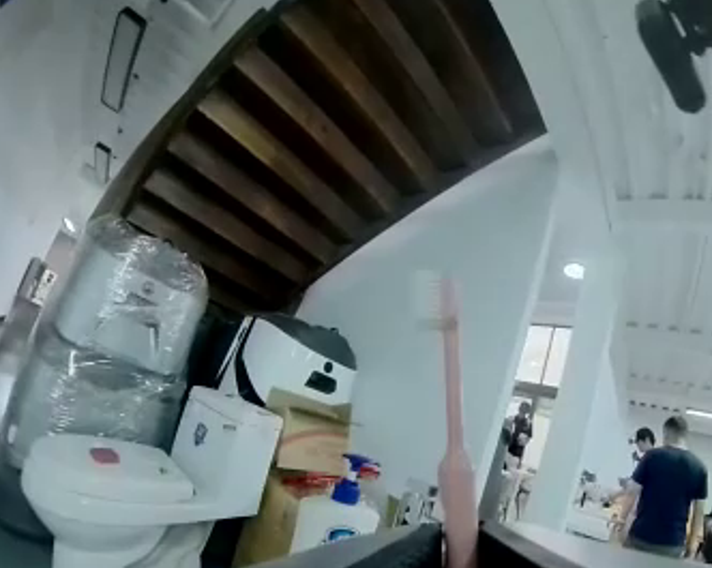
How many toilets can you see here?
There is one toilet in view.
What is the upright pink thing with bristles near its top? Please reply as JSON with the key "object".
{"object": "toothbrush"}
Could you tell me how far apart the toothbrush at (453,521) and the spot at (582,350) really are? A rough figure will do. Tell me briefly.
Close to 2.2 meters.
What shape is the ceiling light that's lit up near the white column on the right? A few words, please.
Round, like a disc
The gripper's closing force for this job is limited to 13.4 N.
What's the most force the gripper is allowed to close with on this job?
The gripper's closing force is limited to 13.4 N.
